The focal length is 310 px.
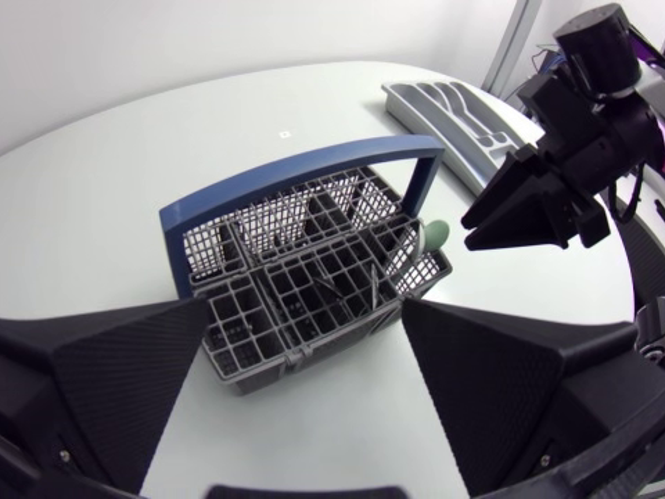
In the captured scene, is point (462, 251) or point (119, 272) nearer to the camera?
point (119, 272)

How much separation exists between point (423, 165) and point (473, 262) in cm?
25.2

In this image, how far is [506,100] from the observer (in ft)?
4.325

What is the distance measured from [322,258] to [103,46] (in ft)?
1.989

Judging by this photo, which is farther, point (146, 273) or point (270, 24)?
point (270, 24)

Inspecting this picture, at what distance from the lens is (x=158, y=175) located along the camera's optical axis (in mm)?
424

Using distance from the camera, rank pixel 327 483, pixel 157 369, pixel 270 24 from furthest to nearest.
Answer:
pixel 270 24 → pixel 327 483 → pixel 157 369

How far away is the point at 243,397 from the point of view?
0.288 m

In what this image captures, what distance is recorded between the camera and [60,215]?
34.7 centimetres

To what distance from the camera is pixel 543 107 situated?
161 millimetres

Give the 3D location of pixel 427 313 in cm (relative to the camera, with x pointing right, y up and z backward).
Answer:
(2.9, -2.0, -9.1)

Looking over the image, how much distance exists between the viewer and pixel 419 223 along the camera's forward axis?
0.975 feet

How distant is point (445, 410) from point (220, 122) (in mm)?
570

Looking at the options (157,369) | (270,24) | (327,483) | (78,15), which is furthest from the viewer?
(270,24)

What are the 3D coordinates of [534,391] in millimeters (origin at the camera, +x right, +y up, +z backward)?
(38, -27, -46)

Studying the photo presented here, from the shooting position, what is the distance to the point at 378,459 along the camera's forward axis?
0.901 feet

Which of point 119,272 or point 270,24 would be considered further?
point 270,24

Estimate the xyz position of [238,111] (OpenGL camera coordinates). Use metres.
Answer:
(-0.178, 0.265, -0.544)

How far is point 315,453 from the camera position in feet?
0.883

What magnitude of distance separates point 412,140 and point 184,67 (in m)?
0.601

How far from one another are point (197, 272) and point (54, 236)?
32.1 cm

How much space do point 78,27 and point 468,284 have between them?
812mm

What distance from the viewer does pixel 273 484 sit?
0.799ft
